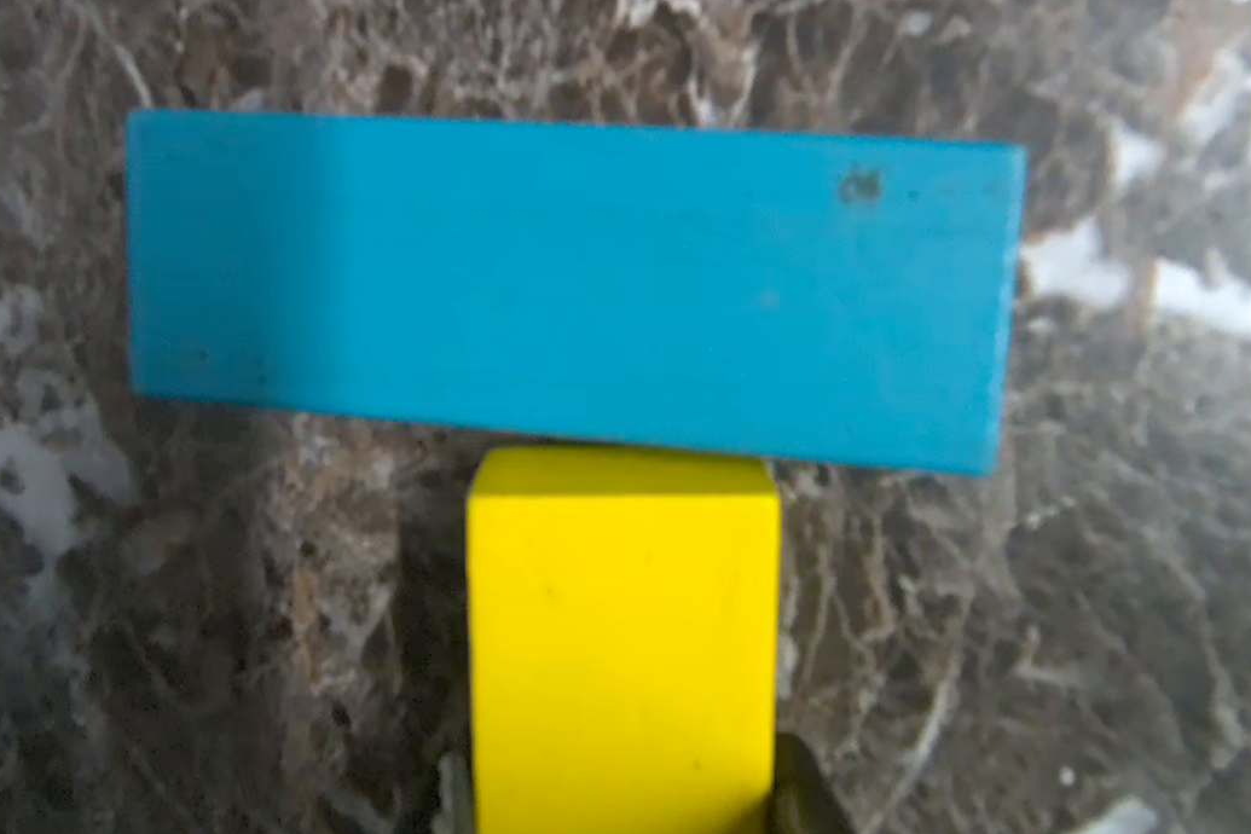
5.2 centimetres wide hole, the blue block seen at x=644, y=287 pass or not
Yep
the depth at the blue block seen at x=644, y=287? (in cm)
7.8 centimetres
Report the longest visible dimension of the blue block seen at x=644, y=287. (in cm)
8.8 centimetres
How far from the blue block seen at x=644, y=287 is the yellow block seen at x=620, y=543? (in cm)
2.3 centimetres
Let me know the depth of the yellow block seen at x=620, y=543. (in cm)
7.6 centimetres
